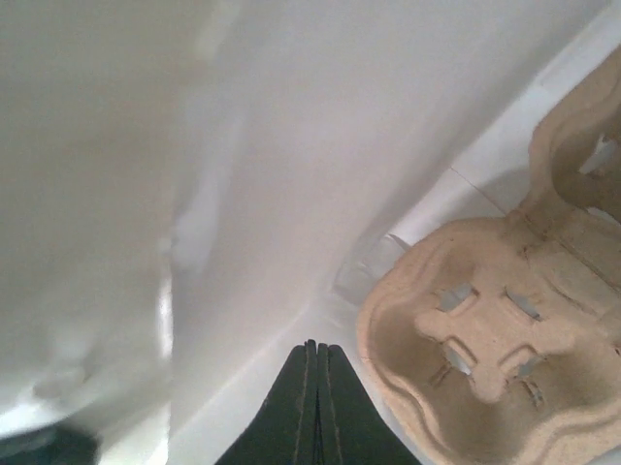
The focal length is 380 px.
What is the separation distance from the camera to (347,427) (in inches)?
2.33

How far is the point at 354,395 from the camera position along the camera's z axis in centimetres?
6.8

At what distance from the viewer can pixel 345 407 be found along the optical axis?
0.213ft

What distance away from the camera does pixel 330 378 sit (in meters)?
0.07

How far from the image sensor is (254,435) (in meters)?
0.06

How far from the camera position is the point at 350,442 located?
0.06 metres

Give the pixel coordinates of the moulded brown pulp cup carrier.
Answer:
(466, 358)

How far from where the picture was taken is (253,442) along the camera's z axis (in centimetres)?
5.6

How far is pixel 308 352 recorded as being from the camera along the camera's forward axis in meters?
0.09
